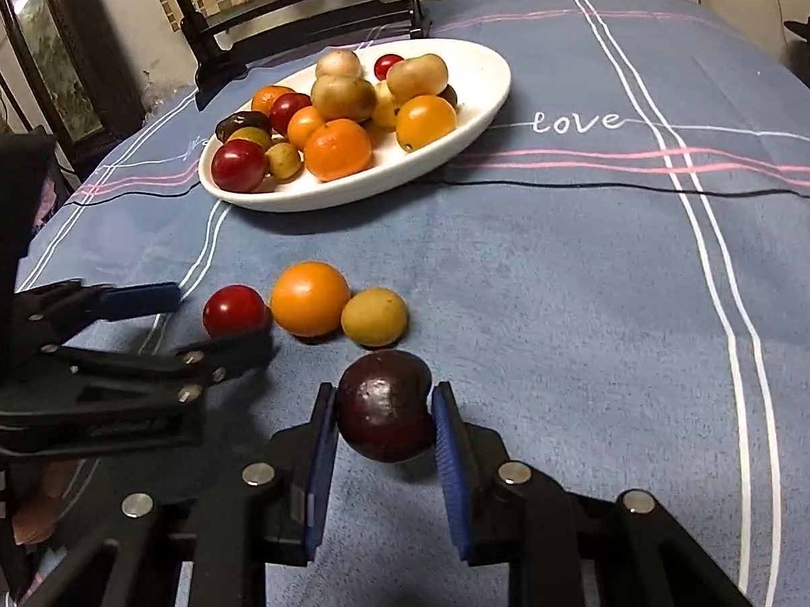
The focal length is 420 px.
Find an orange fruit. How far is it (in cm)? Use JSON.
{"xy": [309, 296], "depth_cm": 17.6}
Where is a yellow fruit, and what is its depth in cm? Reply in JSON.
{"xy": [376, 317], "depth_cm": 17.0}
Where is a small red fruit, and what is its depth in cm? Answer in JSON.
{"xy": [237, 168], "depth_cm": 25.5}
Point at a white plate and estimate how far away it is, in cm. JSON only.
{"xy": [478, 71], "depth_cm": 30.3}
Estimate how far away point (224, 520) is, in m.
0.06
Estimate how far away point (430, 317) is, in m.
0.18
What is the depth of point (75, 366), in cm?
11.0
